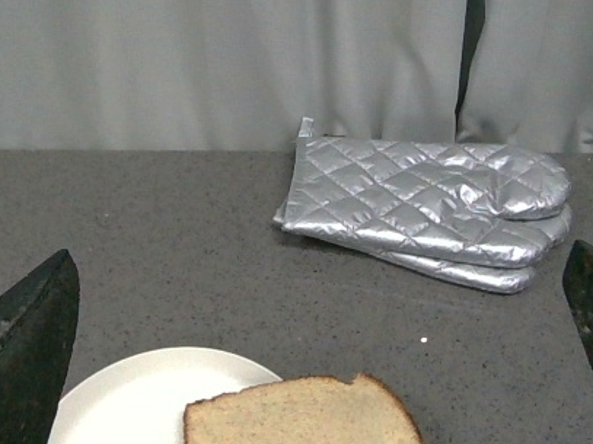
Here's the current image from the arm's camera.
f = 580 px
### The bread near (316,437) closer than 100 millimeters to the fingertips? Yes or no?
no

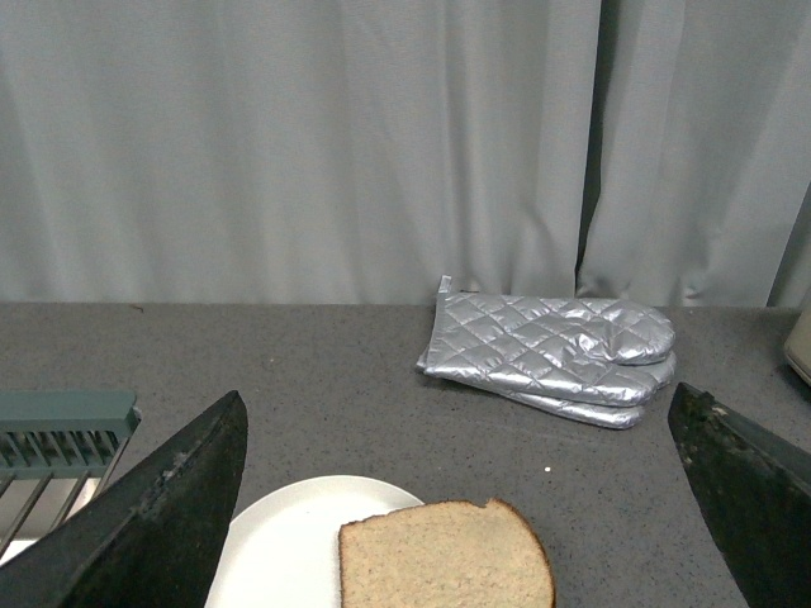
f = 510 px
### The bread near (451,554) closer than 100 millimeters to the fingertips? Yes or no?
no

